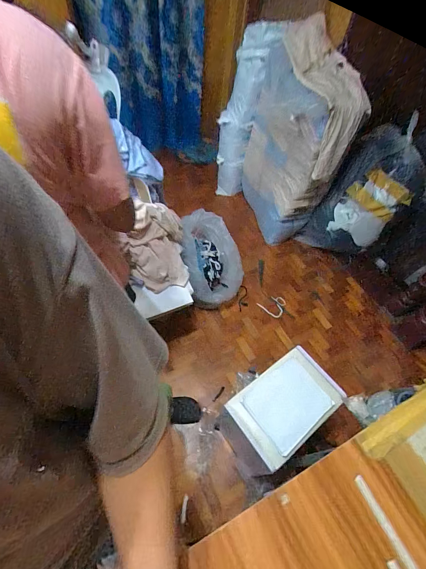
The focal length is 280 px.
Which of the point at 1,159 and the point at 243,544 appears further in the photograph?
the point at 243,544

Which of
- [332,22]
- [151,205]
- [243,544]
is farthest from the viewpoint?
[332,22]

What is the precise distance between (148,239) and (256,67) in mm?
1237

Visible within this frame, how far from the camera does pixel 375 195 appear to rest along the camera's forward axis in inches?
60.39

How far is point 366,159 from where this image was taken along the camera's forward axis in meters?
1.456

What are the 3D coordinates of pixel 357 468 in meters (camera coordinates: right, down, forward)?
(0.231, 0.295, 0.445)

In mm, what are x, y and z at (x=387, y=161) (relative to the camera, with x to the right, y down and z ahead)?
(930, -653, 1477)

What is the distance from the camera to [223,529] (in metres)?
0.397

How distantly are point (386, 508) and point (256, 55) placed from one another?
6.176 ft

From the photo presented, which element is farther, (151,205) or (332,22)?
(332,22)

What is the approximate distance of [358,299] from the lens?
5.412 feet

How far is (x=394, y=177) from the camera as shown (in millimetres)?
1510

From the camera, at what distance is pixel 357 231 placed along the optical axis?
1.660 metres

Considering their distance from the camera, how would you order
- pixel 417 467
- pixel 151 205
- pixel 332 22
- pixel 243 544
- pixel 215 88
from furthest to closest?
pixel 215 88 → pixel 332 22 → pixel 151 205 → pixel 417 467 → pixel 243 544

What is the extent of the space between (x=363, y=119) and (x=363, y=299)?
951 millimetres

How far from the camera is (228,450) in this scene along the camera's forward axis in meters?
1.143

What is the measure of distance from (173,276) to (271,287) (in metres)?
0.728

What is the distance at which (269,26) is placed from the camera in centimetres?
139.8

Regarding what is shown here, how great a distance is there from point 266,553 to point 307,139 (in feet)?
4.898

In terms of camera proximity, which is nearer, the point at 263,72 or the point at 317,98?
the point at 317,98

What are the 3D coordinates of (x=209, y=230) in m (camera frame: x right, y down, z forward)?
(-0.018, -0.299, 1.533)

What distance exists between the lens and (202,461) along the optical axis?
44.87 inches

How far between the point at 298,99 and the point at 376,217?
79.4cm
